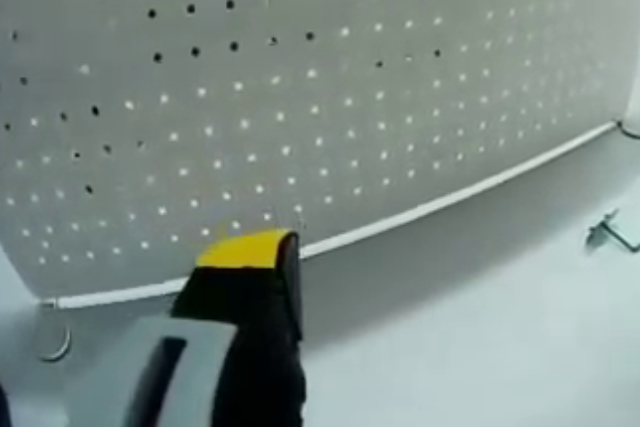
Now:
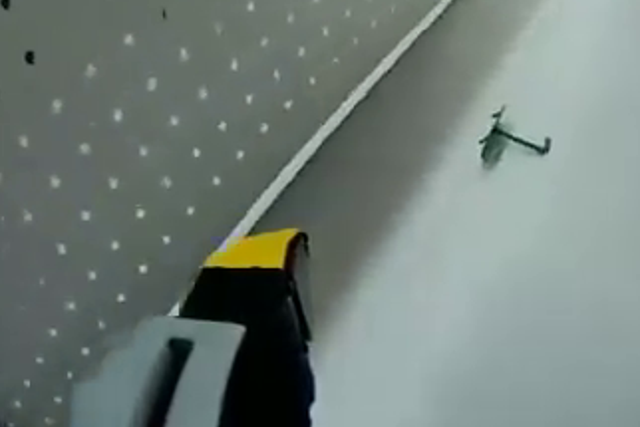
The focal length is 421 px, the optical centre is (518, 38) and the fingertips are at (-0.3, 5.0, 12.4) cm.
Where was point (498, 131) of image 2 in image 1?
[604, 226]
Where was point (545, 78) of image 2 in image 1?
out of view
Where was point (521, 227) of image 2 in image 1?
[597, 295]
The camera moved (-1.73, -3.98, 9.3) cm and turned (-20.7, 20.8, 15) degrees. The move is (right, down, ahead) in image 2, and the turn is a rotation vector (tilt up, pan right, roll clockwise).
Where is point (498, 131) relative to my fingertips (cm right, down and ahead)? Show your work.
Same point in image 1: (604, 226)
Lens distortion: too large to triangulate
Depth by eye ≈ 29.1 cm
Right of the camera ≈ -1.4 cm
Down from the camera ≈ 6.6 cm
From the fingertips = (right, down, depth) − fingertips = (-1.4, 6.6, 29.1) − (-0.3, 5.0, 12.4) = (-1.1, 1.6, 16.7) cm
Between the fingers? no
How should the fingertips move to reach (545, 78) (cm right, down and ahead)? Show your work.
Same point in image 1: out of view, so can't triangulate
Depth by eye ≈ 35.3 cm
Right of the camera = (x − centre x) × depth ÷ focal length = (545 − 518) × 35.3 ÷ 421 = 2.3 cm
Down from the camera = (y − centre y) × depth ÷ focal length = (78 − 38) × 35.3 ÷ 421 = 3.4 cm
From the fingertips = (right, down, depth) − fingertips = (2.3, 3.4, 35.3) − (-0.3, 5.0, 12.4) = (2.6, -1.6, 22.9) cm
Between the fingers? no
